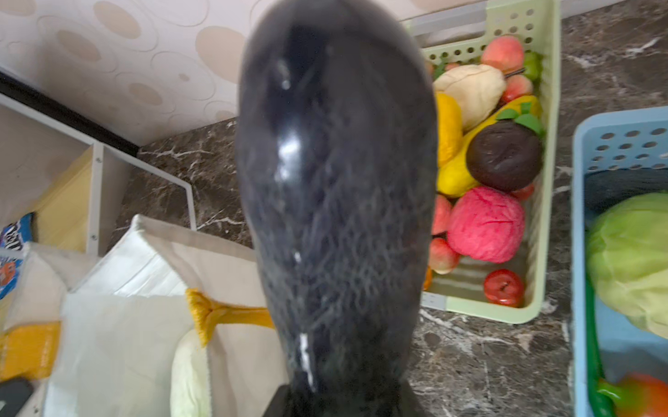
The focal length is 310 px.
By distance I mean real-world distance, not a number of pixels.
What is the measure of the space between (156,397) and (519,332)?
377 millimetres

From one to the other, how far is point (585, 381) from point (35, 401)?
0.40 m

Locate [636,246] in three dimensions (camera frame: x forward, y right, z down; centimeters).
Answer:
(19.8, 20.4, 2.4)

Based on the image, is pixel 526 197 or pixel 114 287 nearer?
pixel 114 287

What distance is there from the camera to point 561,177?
12.05 inches

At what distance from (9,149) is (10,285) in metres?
0.34

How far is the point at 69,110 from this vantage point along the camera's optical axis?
0.69m

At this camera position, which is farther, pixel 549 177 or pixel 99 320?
pixel 99 320

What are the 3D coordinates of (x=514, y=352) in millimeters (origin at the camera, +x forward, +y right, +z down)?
(276, 170, 127)

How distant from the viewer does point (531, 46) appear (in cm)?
33.5

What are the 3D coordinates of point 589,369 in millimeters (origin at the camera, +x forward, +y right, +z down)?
(234, 206, 122)

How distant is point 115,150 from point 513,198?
564 millimetres

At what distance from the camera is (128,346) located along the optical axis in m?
0.31

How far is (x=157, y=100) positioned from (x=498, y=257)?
0.66 metres

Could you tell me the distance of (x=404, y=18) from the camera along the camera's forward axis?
1.352 ft

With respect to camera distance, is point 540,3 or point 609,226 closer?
point 609,226

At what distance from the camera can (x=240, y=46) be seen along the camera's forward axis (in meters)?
0.49

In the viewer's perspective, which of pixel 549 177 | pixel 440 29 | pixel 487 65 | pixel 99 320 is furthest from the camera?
pixel 440 29

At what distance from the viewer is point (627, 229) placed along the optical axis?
0.680ft

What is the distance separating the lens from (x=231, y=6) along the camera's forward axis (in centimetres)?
43.3

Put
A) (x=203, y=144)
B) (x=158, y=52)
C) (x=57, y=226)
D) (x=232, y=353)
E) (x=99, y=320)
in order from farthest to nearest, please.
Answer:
1. (x=203, y=144)
2. (x=158, y=52)
3. (x=57, y=226)
4. (x=99, y=320)
5. (x=232, y=353)

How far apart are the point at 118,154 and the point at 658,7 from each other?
2.368 feet

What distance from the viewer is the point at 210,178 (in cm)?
58.8
